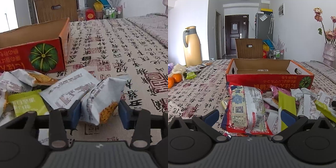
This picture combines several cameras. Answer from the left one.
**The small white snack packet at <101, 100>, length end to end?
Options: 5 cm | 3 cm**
5 cm

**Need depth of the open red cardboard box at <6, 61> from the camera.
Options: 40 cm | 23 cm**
23 cm

